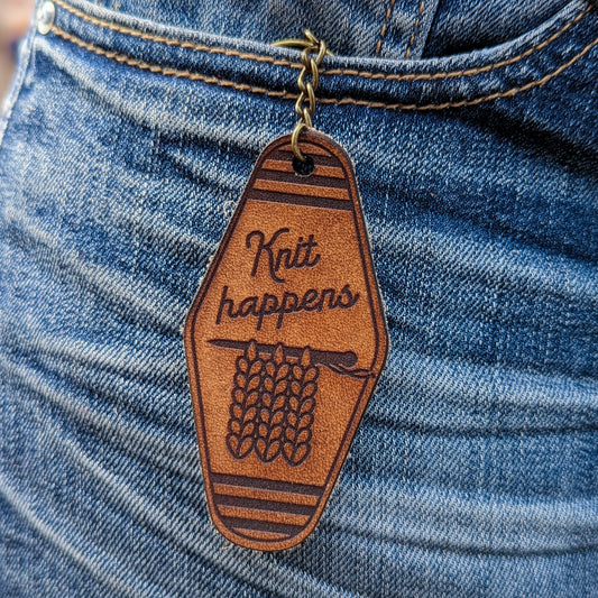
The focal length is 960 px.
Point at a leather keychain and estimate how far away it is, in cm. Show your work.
Position in the image: (287, 336)
Edge pixels: (260, 546), (319, 44)
Span in pixels = √((319 - 260)² + (546 - 44)²) = 505 px
Physical span ≈ 10.6 cm
Depth = focal length · physical span / span in pixels = 960 · 10.6 / 505 = 20.2 cm
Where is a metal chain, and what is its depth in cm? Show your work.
Position in the image: (305, 83)
Edge pixels: (300, 159), (309, 29)
Span in pixels = √((309 - 300)² + (159 - 29)²) = 130 px
Physical span ≈ 2.7 cm
Depth = focal length · physical span / span in pixels = 960 · 2.7 / 130 = 19.9 cm
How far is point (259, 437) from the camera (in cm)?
20.1
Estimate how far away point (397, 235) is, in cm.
20.4
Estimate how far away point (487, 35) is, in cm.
19.9
